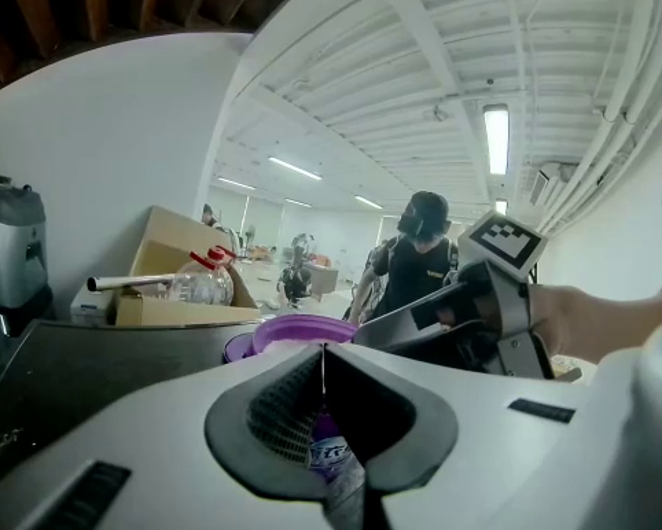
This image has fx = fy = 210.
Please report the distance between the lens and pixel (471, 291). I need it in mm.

Estimated at 146mm.

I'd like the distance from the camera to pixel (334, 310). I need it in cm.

That's 389cm.

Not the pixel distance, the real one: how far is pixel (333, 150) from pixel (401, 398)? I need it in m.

Best guess: 3.55m.

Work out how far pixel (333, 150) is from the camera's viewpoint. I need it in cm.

306cm or so.

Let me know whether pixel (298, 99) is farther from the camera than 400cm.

no

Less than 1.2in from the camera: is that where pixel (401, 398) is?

no

